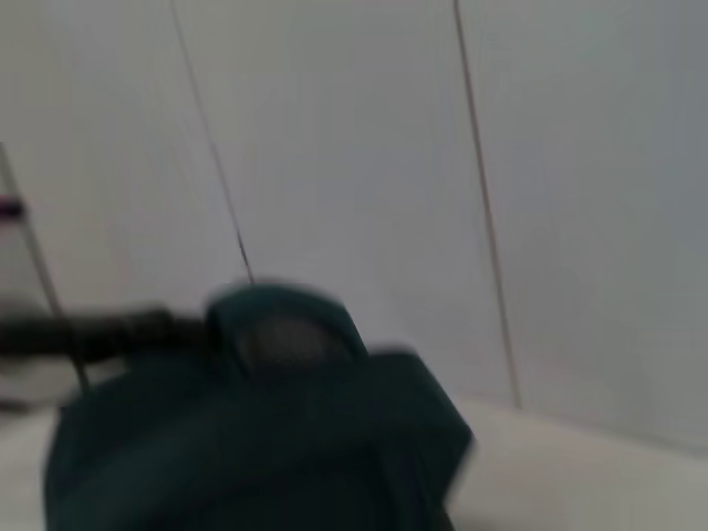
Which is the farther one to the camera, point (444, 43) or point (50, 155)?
point (50, 155)

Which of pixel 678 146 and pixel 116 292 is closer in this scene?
pixel 678 146

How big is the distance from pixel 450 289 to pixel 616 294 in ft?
0.50

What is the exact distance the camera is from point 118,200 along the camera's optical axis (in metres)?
1.01

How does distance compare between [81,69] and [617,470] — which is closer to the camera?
[617,470]

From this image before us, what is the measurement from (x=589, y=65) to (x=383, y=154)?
204mm

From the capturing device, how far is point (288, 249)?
747 millimetres

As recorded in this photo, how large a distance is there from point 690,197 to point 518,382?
230 millimetres

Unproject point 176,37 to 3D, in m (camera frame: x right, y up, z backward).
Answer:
(-0.204, 0.255, -0.746)

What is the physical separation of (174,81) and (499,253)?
45.9 cm

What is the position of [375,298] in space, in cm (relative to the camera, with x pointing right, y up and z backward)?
(1.4, -3.0, -67.0)

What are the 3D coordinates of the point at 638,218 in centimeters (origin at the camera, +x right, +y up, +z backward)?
(18.3, 3.3, -44.5)

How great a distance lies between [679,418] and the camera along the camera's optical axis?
1.583 feet

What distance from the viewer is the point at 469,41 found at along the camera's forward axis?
0.48 metres

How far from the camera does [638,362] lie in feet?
1.60

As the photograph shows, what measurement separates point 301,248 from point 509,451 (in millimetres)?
306

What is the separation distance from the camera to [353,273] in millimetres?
681

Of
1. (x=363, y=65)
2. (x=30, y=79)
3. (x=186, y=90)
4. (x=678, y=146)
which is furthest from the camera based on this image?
(x=30, y=79)

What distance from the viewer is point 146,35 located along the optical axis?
788 mm

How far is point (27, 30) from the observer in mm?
1014

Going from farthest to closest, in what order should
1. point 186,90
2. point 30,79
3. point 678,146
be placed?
1. point 30,79
2. point 186,90
3. point 678,146

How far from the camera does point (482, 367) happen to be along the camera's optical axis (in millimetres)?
603

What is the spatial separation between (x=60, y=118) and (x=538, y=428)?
857 mm
